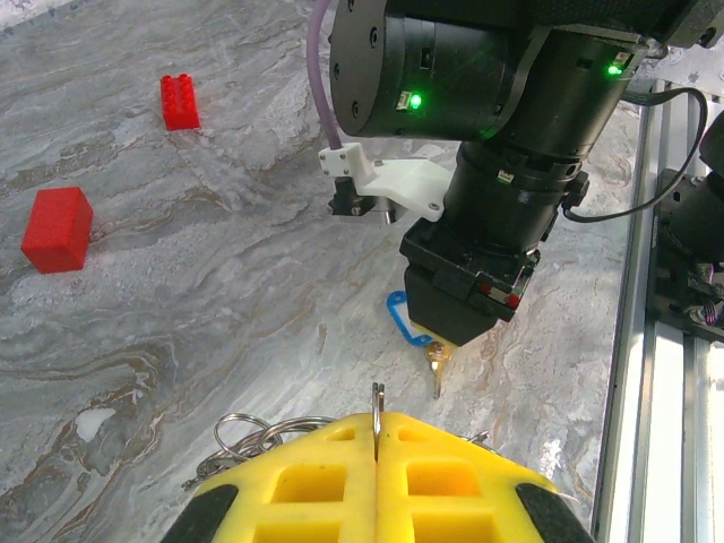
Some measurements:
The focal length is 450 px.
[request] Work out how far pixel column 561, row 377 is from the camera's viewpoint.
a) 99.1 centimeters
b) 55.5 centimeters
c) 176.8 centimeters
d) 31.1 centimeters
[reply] d
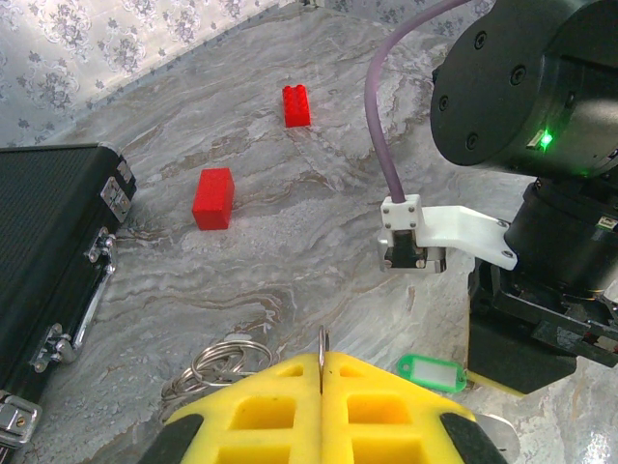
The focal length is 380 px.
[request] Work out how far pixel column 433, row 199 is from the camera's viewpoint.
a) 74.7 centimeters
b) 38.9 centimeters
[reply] b
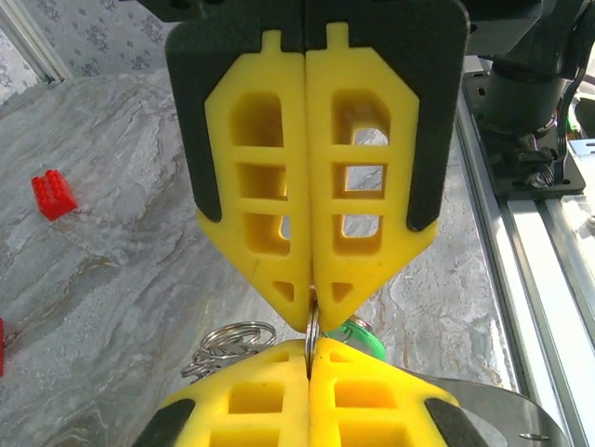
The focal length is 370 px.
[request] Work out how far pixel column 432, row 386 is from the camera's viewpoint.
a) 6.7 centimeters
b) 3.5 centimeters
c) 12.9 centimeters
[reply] a
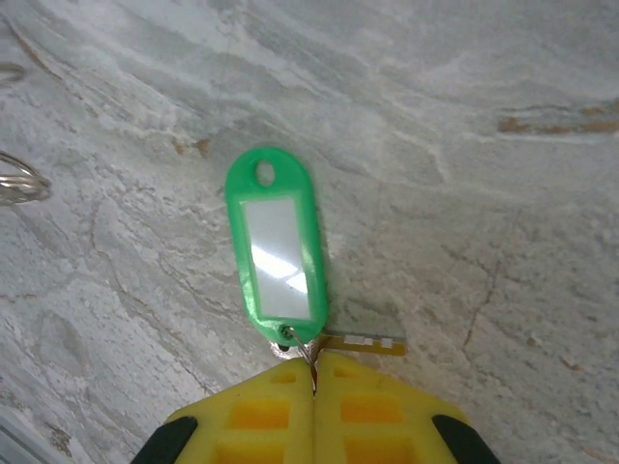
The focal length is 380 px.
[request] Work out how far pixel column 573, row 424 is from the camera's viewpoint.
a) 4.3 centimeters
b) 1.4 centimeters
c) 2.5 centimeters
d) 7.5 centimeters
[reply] d
